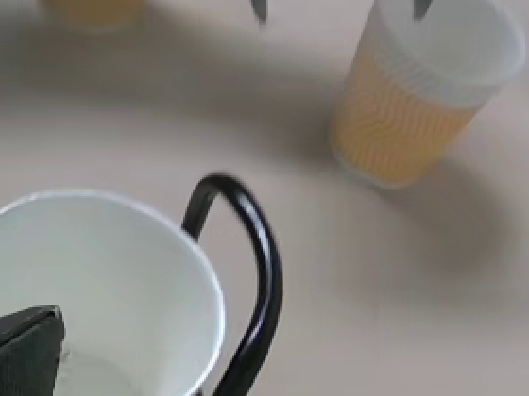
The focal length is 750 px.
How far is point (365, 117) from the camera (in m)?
0.34
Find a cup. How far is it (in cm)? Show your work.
Pixel: (420, 80)
Opposite edges: (354, 61), (483, 105)
Size in the image = √((483 − 354)² + (105 − 61)²) = 136 px
Physical size ≈ 6.0 cm
Depth = focal length × physical size / size in the image = 750 × 6.0 / 136 = 33.1 cm
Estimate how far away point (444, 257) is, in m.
0.36
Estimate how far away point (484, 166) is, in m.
0.41
